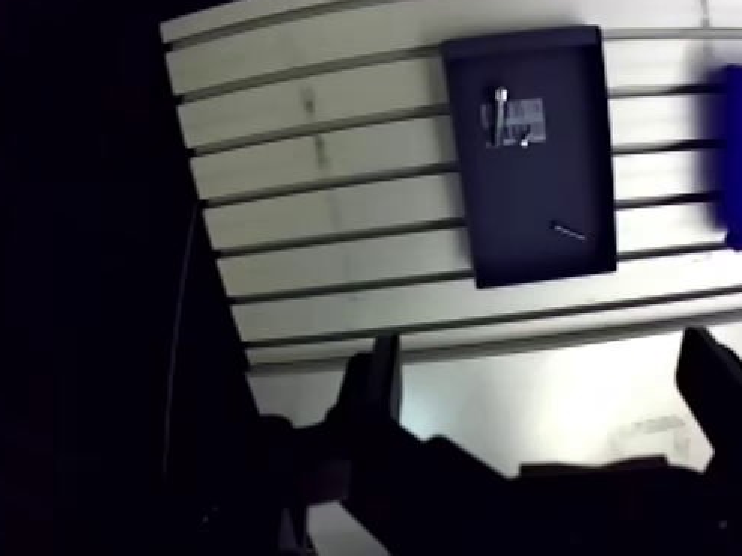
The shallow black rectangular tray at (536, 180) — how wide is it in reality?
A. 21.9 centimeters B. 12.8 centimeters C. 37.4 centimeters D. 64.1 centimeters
B.
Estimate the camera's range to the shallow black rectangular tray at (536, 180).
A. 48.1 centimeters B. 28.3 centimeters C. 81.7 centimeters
A.
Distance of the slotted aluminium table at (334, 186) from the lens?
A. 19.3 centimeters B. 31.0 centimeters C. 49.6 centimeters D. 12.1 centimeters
C.
